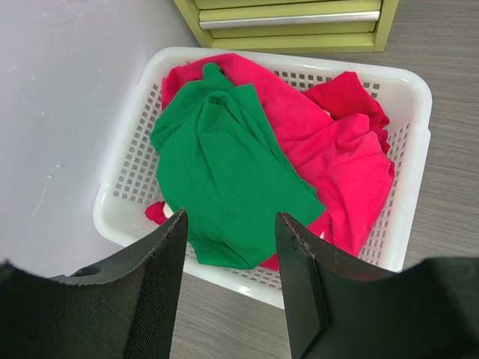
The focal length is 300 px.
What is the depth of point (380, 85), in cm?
31.3
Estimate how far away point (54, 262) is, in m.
0.345
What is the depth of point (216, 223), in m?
0.343
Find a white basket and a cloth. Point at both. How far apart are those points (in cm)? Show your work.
White basket: pixel (129, 188), depth ≈ 40.1 cm
Cloth: pixel (225, 170), depth ≈ 32.4 cm
Offset across the image ≈ 13.8 cm
Depth offset = 40.1 − 32.4 = 7.7 cm
Straight-line distance = √(offset across the image² + depth offset²) = √(13.8² + 7.7²) = 15.8 cm
